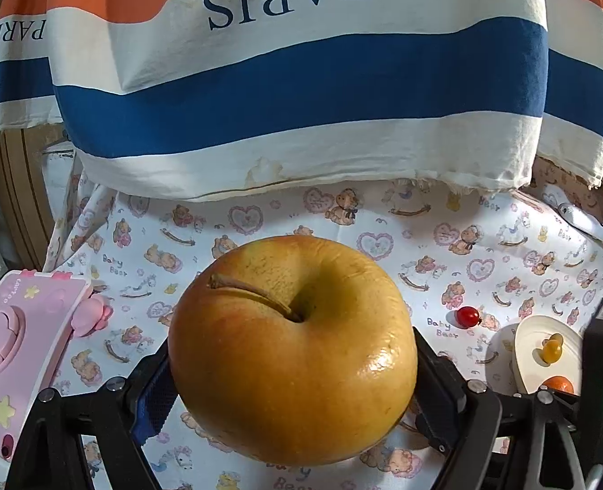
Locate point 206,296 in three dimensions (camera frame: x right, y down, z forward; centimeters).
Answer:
(-2.9, 1.5, 7.9)

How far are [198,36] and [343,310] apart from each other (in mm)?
210

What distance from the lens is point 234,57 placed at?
0.546 ft

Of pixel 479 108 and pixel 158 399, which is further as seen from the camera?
pixel 479 108

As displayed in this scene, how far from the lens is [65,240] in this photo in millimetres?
283

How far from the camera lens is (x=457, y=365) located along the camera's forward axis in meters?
0.222

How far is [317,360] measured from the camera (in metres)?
0.065

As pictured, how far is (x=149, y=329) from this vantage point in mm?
226

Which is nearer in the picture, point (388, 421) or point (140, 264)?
point (388, 421)

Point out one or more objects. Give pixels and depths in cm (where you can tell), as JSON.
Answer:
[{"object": "large yellow apple", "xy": [293, 351], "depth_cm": 6.7}, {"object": "pink toy box", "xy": [4, 356]}]

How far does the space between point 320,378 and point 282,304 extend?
26 mm

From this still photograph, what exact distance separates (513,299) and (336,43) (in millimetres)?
348

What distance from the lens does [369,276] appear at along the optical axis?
8.7 centimetres

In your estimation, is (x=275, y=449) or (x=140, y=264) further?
(x=140, y=264)

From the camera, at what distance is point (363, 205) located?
254 mm

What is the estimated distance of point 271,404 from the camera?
0.196 ft

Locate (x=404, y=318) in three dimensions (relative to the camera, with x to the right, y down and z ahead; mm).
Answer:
(33, 23, 81)

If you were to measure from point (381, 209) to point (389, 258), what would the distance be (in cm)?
5.4
